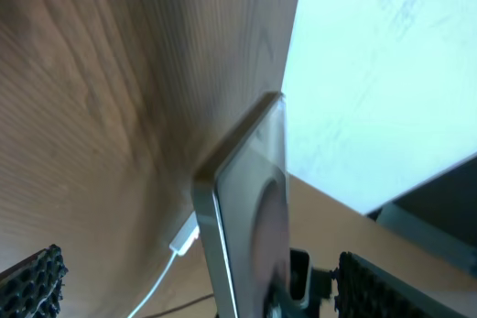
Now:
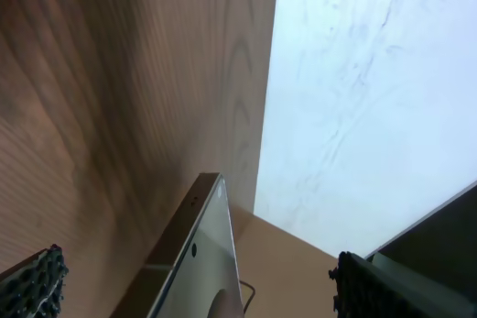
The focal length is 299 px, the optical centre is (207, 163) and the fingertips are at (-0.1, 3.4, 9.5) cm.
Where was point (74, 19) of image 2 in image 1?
out of view
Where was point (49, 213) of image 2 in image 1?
[64, 142]
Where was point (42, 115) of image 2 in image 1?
[50, 26]
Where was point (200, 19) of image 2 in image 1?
out of view
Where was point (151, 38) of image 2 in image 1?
out of view
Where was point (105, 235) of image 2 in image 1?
[122, 169]
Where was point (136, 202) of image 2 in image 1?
[153, 133]
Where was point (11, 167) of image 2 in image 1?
[19, 86]
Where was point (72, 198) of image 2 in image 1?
[87, 127]
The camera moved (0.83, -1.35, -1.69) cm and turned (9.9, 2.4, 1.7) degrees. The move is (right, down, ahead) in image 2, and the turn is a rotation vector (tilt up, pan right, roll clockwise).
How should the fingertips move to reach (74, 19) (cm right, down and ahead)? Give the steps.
Same point in image 1: out of view, so can't triangulate
Depth by eye ≈ 17.0 cm
Right of the camera ≈ -7.7 cm
Down from the camera ≈ -8.3 cm
Offset = (right, down, depth) - fingertips = (-7.7, -8.3, 17.0) - (-0.1, 3.4, 9.5) = (-7.6, -11.7, 7.5) cm
Between the fingers? no
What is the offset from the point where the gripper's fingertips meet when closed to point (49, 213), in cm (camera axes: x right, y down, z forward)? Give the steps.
Same point in image 1: (64, 142)
Lens distortion: small
With the camera's turn undone = (64, 142) rotated by (-9.9, -2.4, -1.7) degrees = (48, 198)
Shift in y = 198 - 213 = -15 px
Pixels from centre = 198 - 163 = 35 px
Depth = (focal length · move down - pixels from centre · move ahead) / shift = (299 · (-1.35) - 35 · (-1.69)) / (-15) = (-403.65 - (-59.15)) / (-15) = -344.5 / (-15) = 23.0 cm
Right of the camera ≈ -12.3 cm
Down from the camera ≈ 3.9 cm
Offset = (right, down, depth) - fingertips = (-12.3, 3.9, 23.0) - (-0.1, 3.4, 9.5) = (-12.2, 0.5, 13.5) cm
Between the fingers? no
